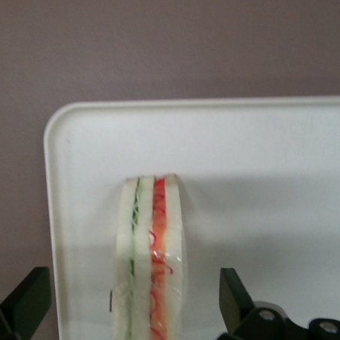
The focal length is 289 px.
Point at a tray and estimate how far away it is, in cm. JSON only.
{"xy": [276, 169], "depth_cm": 25.3}
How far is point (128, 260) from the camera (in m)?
0.187
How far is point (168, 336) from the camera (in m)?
0.178
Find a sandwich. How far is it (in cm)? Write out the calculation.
Position in the image: (147, 265)
Edges: (115, 262), (184, 267)
Span in the image = √((184 − 115)² + (267 − 262)²) = 69 px
True span ≈ 4.6 cm
Depth = focal length × true span / span in the image = 289 × 4.6 / 69 = 19.3 cm
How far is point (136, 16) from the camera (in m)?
0.241
